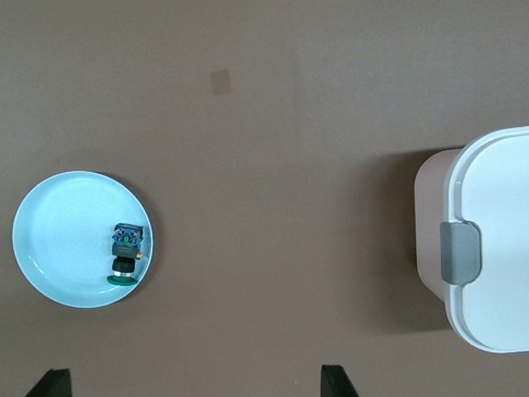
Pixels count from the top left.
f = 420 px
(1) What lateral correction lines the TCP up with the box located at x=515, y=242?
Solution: right: 31 cm
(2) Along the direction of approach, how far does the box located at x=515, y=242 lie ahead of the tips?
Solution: about 27 cm
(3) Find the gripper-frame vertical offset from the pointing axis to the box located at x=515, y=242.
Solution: up: 1 cm
